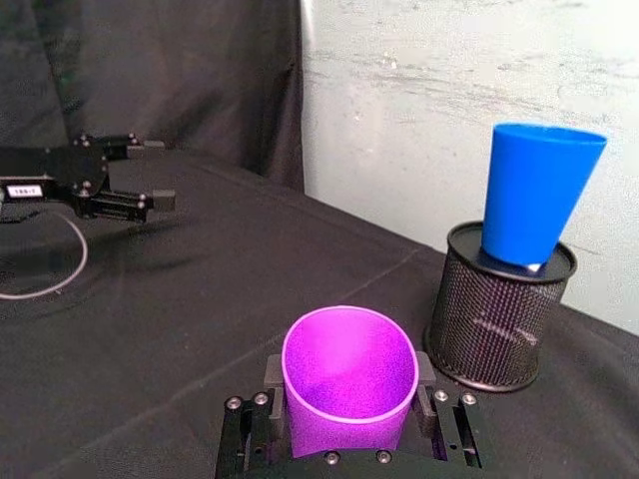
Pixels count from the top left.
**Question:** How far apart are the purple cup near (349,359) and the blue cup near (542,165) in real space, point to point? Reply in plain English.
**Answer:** Close to 15.4 cm.

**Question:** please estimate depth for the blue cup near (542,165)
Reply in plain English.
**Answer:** That's 21.9 cm.

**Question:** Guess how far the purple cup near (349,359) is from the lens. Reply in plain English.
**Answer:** Roughly 17.3 cm from the viewpoint.

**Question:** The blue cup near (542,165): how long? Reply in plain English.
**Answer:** Approximately 9.2 cm.

